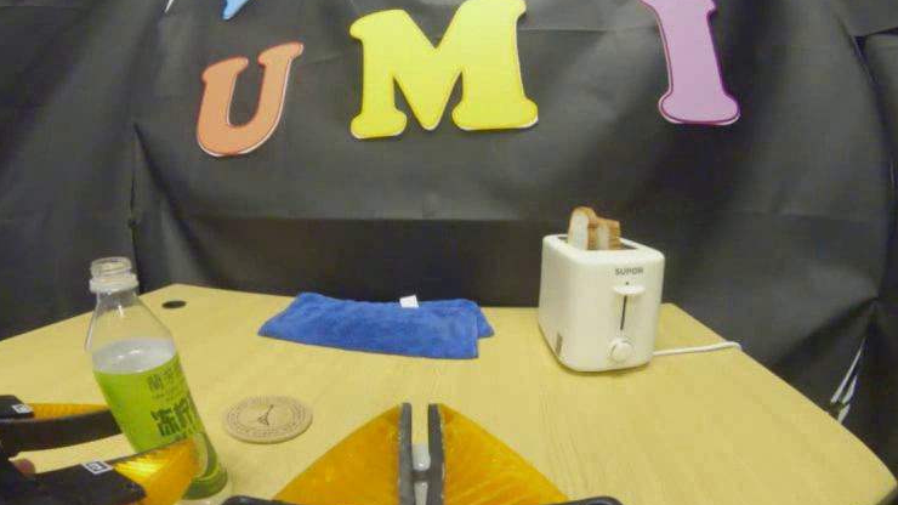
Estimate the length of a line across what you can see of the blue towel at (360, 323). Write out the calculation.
Physical size ~ 37.3 cm
Edges: (269, 319), (492, 331)
Apparent size = sqrt((492 - 269)**2 + (331 - 319)**2) = 223 px
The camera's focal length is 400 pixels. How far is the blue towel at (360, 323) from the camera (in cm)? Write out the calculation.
Distance = focal length * physical size / apparent size = 400 * 37.3 / 223 = 66.9 cm
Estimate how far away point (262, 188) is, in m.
0.882
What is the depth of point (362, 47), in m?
0.748
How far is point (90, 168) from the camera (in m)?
0.920
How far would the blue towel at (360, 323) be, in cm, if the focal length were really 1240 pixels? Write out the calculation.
Distance = focal length * physical size / apparent size = 1240 * 37.3 / 223 = 207.4 cm
